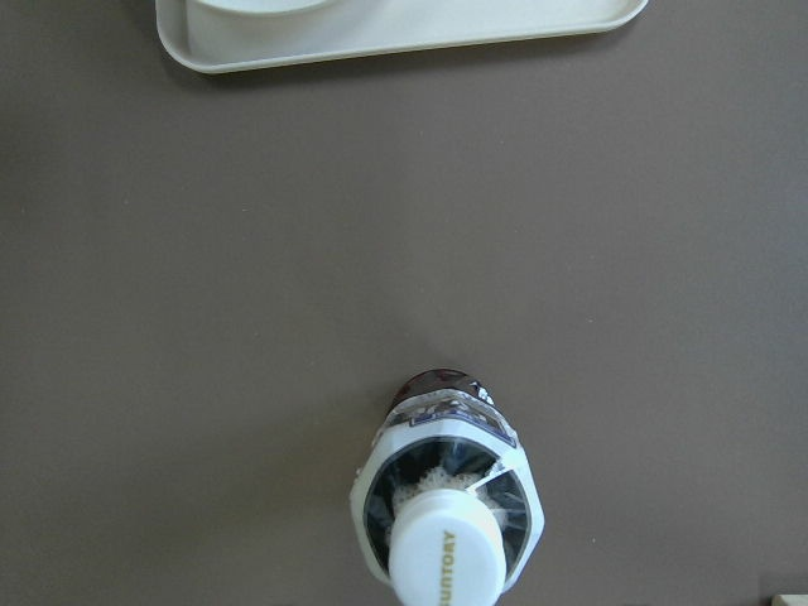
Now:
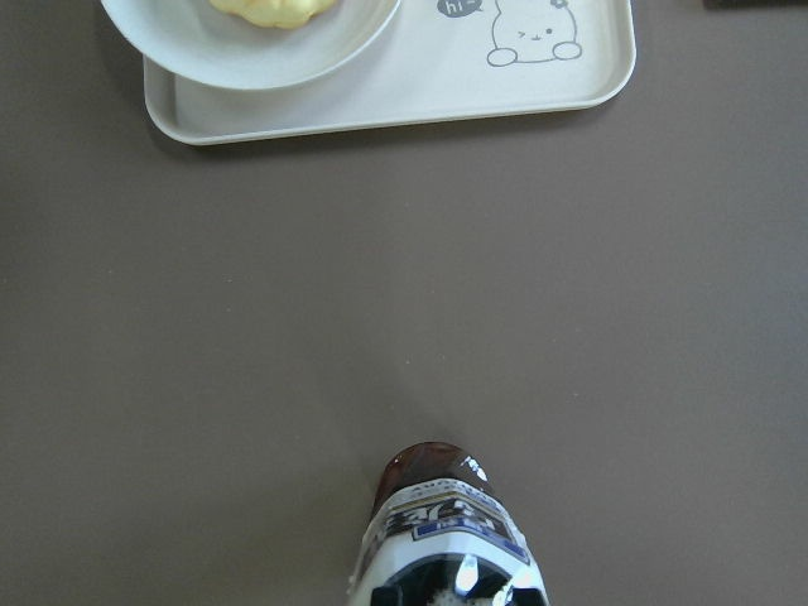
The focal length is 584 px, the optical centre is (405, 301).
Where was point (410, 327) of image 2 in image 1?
[421, 257]
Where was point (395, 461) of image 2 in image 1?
[405, 387]
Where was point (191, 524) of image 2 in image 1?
[205, 447]
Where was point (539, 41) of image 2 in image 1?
out of view
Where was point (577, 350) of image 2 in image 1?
[589, 280]
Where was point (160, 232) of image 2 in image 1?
[173, 162]
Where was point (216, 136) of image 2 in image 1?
[227, 64]
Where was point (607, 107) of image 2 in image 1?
[627, 30]
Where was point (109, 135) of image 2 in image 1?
[121, 65]
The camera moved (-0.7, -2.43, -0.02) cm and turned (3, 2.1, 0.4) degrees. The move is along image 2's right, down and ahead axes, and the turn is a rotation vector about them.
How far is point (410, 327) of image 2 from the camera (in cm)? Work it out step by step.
Same point in image 1: (421, 257)
Lens distortion: small
Without the rotation = (421, 257) rotated by (-3, -2.1, -0.4) degrees = (399, 288)
Parallax in y = 288 − 327 = -39 px
Pixels from centre = 288 − 301 = -13 px
Depth = (focal length × move down − pixels from centre × move ahead) / parallax = (584 × (-2.43) − (-13) × (-0.02)) / (-39) = (-1419.12 − 0.26) / (-39) = -1419.38 / (-39) = 36.4 cm
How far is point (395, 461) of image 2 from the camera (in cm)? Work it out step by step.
Same point in image 1: (405, 387)
Lens distortion: small
Without the rotation = (405, 387) rotated by (-3, -2.1, -0.4) degrees = (384, 419)
Parallax in y = 419 − 461 = -42 px
Pixels from centre = 419 − 301 = 118 px
Depth = (focal length × move down − pixels from centre × move ahead) / parallax = (584 × (-2.43) − 118 × (-0.02)) / (-42) = (-1419.12 − (-2.36)) / (-42) = -1416.76 / (-42) = 33.7 cm
